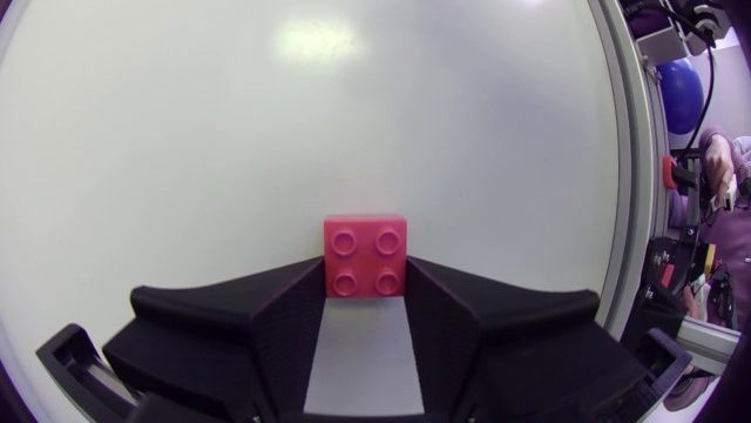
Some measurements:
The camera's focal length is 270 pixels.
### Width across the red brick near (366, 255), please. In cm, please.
3.1

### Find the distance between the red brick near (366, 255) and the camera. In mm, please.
98

